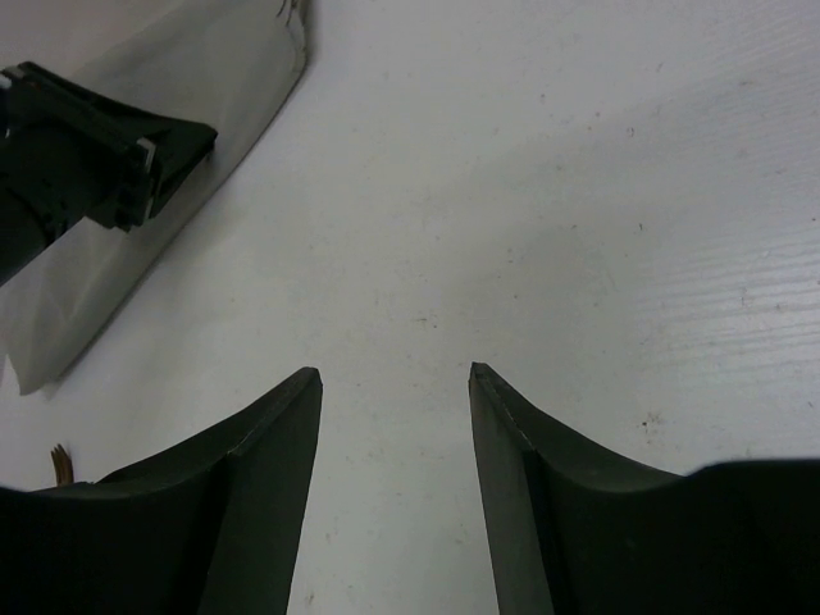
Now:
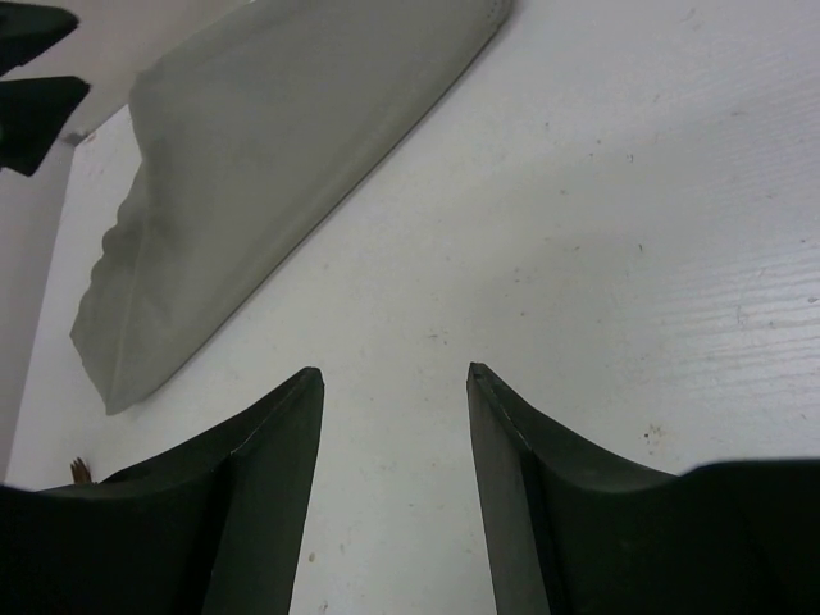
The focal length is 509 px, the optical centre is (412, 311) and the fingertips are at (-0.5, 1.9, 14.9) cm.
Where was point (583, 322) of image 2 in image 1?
[580, 305]
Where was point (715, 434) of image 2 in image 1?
[717, 423]
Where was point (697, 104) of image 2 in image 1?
[703, 73]
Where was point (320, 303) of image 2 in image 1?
[304, 284]
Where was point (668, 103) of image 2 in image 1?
[671, 72]
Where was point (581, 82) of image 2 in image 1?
[579, 50]
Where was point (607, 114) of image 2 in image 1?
[607, 85]
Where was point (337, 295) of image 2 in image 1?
[322, 276]
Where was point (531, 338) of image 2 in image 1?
[524, 322]
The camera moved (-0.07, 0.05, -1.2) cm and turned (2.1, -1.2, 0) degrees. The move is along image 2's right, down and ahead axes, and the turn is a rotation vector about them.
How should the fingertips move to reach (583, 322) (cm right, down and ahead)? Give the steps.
Same point in image 1: (580, 305)
Lens distortion: small
Corrected for the turn = (580, 305) rotated by (-2.1, 1.2, 0) degrees = (592, 324)
Disparity in x = 592 - 583 = 9 px, too small to triangulate
Depth by eye ≈ 22.1 cm
Right of the camera = (x - centre x) · depth / focal length = (583 - 412) · 22.1 / 509 = 7.4 cm
Down from the camera = (y - centre y) · depth / focal length = (322 - 311) · 22.1 / 509 = 0.5 cm
Offset = (right, down, depth) - fingertips = (7.4, 0.5, 22.1) - (-0.5, 1.9, 14.9) = (7.9, -1.4, 7.2) cm
Would closing now pinch that exact spot? no
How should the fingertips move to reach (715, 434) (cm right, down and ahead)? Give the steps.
Same point in image 1: (717, 423)
Lens distortion: small
Corrected for the turn = (717, 423) rotated by (-2.1, 1.2, 0) degrees = (734, 444)
Disparity in x = 734 - 715 = 19 px
Pixels from centre = 734 - 412 = 322 px
Depth = (focal length · move right - pixels from centre · move ahead) / disparity = (509 · (-0.07) - 322 · (-1.2)) / 19 = (-35.63 - (-386.4)) / 19 = 350.77 / 19 = 18.5 cm
Right of the camera ≈ 11.2 cm
Down from the camera ≈ 4.5 cm
Offset = (right, down, depth) - fingertips = (11.2, 4.5, 18.5) - (-0.5, 1.9, 14.9) = (11.7, 2.6, 3.6) cm
Would closing now pinch that exact spot? no
